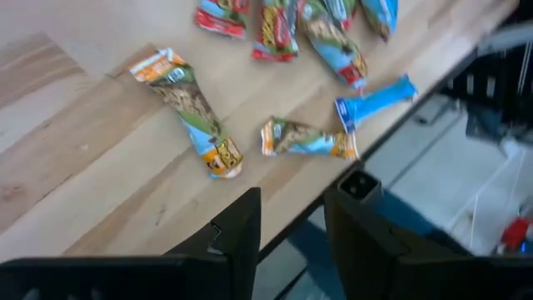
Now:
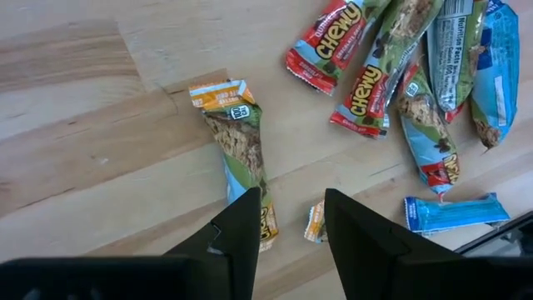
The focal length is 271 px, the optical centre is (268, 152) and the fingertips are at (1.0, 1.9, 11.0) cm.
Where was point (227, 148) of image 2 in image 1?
[177, 105]
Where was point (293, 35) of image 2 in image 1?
out of view
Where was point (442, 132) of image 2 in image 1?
[342, 39]
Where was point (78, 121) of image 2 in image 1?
[51, 123]
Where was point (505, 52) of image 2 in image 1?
out of view
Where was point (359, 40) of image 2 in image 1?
out of view
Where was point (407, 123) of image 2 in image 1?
[315, 40]
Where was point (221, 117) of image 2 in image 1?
[163, 83]
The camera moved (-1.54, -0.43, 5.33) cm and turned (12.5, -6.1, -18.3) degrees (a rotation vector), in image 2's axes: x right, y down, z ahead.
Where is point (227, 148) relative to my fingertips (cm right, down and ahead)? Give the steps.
Match in image 1: (177, 105)
Lens distortion: small
Without the rotation = (177, 105) rotated by (-12.5, 6.1, 18.3) degrees = (219, 144)
Shift in x = 219 - 227 = -8 px, too small to triangulate
Depth by eye ≈ 16.1 cm
Right of the camera = (x - centre x) · depth / focal length = (227 - 268) · 16.1 / 271 = -2.4 cm
Down from the camera = (y - centre y) · depth / focal length = (148 - 152) · 16.1 / 271 = -0.2 cm
Offset = (right, down, depth) - fingertips = (-2.4, -0.2, 16.1) - (1.0, 1.9, 11.0) = (-3.4, -2.1, 5.1) cm
Would the fingertips close on that exact spot? no
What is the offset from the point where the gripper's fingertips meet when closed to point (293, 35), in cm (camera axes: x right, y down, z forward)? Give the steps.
Match in image 1: out of view, so can't triangulate
Depth by eye ≈ 16.9 cm
Right of the camera = (x - centre x) · depth / focal length = (293 - 268) · 16.9 / 271 = 1.6 cm
Down from the camera = (y - centre y) · depth / focal length = (35 - 152) · 16.9 / 271 = -7.3 cm
Offset = (right, down, depth) - fingertips = (1.6, -7.3, 16.9) - (1.0, 1.9, 11.0) = (0.6, -9.2, 5.9) cm
Would the fingertips close on that exact spot? no
